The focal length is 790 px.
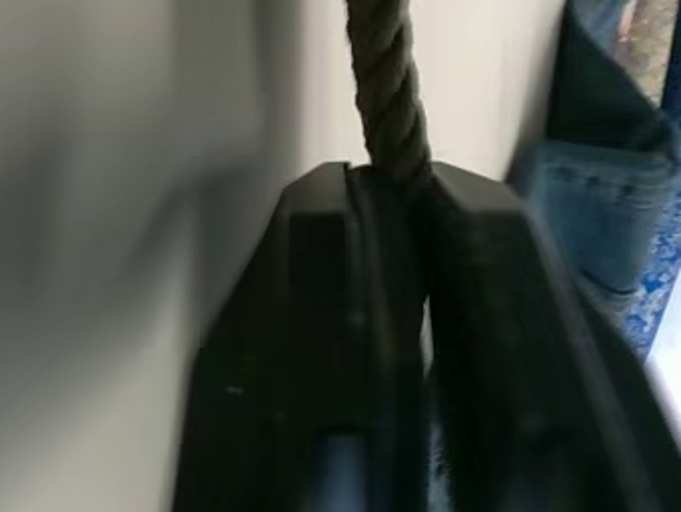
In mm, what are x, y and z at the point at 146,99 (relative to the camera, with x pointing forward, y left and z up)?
(79, 20, 16)

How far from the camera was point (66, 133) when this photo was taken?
0.07 meters

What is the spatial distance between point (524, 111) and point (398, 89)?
226mm

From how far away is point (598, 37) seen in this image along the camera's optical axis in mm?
362

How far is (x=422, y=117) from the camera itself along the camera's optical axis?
0.09 m

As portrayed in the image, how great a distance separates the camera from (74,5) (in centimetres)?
6.9

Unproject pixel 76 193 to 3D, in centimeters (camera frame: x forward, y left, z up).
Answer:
(7.3, 2.5, 0.6)

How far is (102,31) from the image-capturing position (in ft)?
0.24

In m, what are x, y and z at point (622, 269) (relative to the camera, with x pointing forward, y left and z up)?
(0.323, -0.115, -0.005)

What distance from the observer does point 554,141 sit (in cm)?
32.5

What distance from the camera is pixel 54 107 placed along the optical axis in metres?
0.07

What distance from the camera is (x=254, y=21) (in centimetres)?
9.3

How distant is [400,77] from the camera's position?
8.3 centimetres
